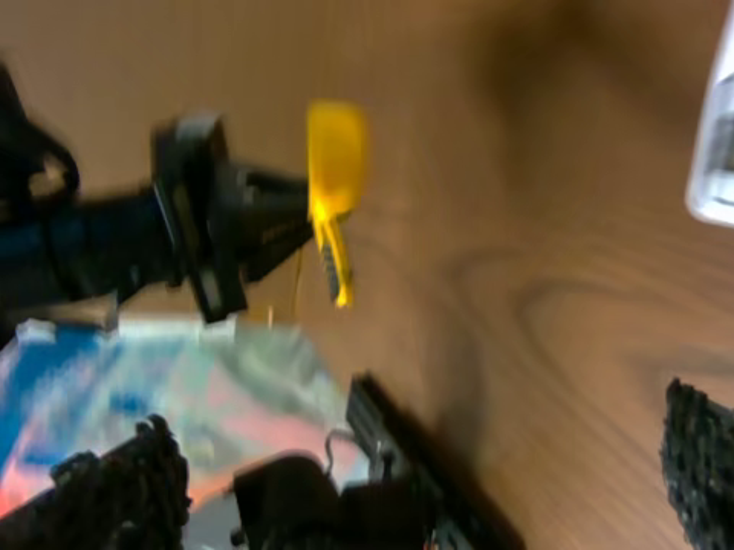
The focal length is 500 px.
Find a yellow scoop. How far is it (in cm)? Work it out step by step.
Position in the image: (337, 121)
Opposite edges: (309, 203), (357, 203)
Apparent size = 357 - 309 = 48 px
Real size ~ 2.6 cm
Depth = focal length * real size / apparent size = 500 * 2.6 / 48 = 27.1 cm
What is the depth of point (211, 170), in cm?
26.8
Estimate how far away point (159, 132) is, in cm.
25.4
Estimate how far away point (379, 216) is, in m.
0.586
